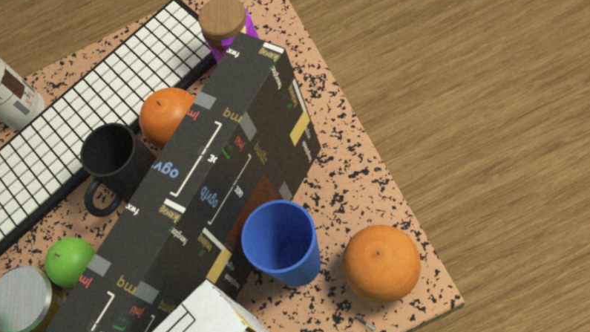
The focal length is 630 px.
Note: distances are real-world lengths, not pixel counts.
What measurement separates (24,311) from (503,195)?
1225 millimetres

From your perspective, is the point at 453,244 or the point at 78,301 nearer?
the point at 78,301

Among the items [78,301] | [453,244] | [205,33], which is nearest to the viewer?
[78,301]

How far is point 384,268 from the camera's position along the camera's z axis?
2.063 feet

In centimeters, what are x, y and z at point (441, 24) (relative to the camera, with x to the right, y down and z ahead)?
(42.6, -41.4, 185.2)

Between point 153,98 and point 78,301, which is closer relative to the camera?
point 78,301

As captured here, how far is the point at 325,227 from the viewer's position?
73.6 cm

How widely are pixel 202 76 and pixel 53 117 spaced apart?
0.213 metres

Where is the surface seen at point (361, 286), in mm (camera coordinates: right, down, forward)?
(67, 122, 640)

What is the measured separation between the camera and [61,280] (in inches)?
28.64

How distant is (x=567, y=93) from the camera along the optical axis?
5.540 feet

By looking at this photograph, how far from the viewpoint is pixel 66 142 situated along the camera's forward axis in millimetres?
837

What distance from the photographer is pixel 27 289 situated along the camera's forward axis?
74.0 cm

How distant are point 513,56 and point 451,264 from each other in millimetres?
621

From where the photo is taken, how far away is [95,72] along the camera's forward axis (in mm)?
880

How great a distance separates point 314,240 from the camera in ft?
2.036

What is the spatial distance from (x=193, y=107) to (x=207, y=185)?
76 millimetres

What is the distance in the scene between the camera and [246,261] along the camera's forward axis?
70.5 cm

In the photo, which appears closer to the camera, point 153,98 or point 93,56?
point 153,98

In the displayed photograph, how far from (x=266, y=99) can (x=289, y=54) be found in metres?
0.268

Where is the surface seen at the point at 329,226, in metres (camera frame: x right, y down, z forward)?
(0.041, 0.071, 0.736)

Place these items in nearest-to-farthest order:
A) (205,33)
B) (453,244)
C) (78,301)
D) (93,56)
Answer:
(78,301)
(205,33)
(93,56)
(453,244)

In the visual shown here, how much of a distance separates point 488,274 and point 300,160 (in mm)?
969
